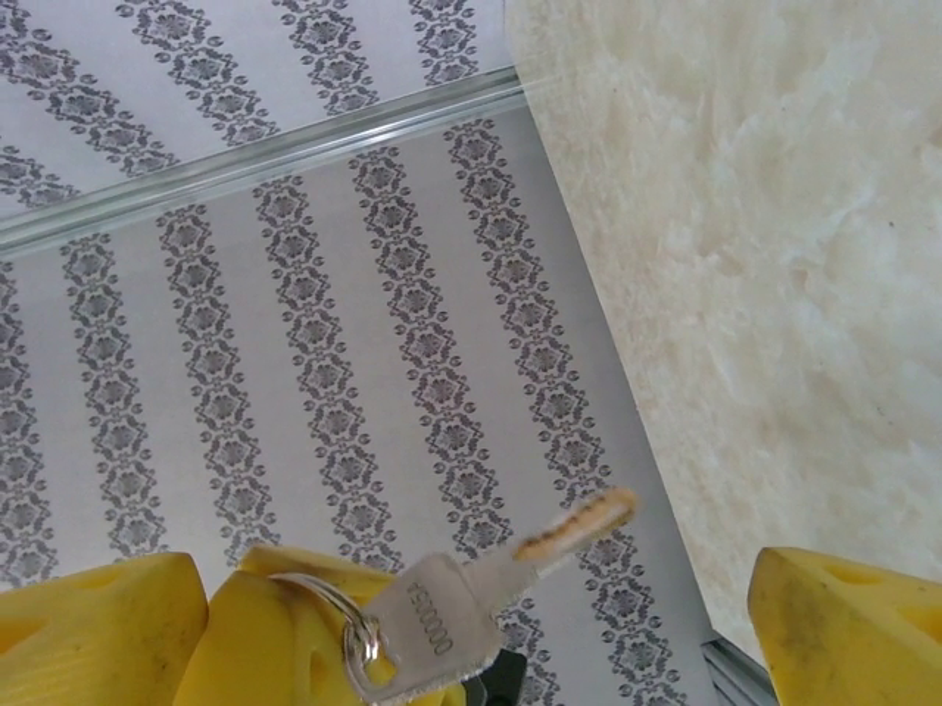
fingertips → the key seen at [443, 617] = 1.4 cm
